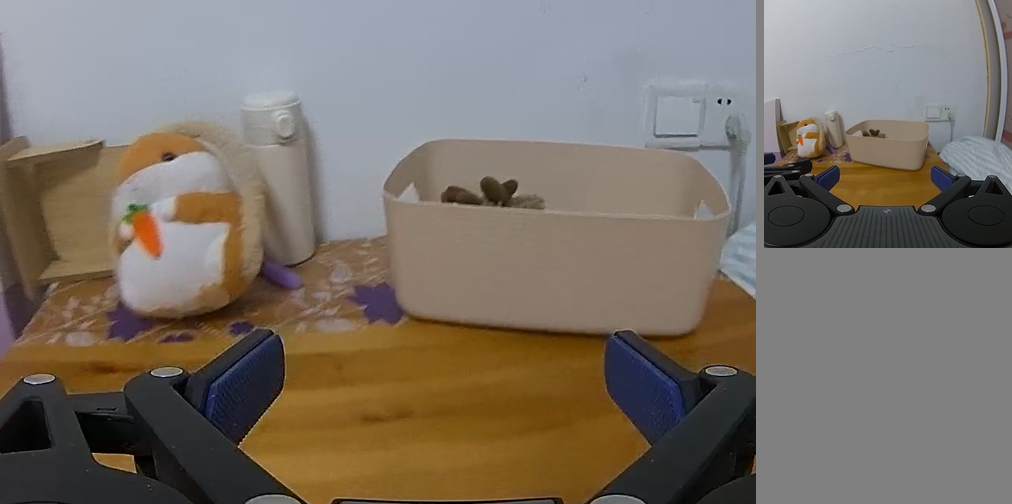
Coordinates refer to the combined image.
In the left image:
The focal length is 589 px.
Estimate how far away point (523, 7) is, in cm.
63.4
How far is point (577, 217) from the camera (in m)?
0.428
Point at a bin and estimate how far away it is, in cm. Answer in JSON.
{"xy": [557, 261], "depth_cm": 44.8}
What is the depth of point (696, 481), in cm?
6.6
